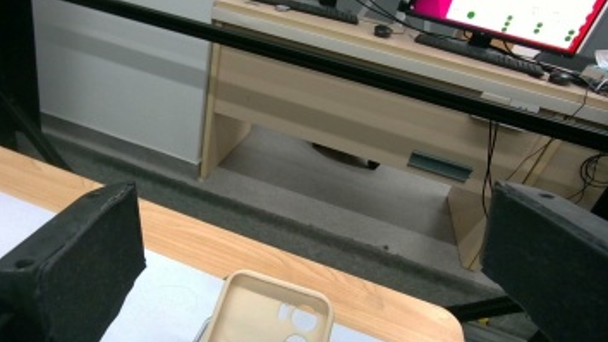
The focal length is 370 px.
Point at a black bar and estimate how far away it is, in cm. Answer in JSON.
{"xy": [299, 50], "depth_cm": 98.4}
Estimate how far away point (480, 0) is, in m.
1.351
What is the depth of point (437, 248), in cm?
158.0
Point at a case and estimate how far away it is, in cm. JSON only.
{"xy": [267, 330], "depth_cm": 26.2}
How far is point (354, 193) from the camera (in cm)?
183.4
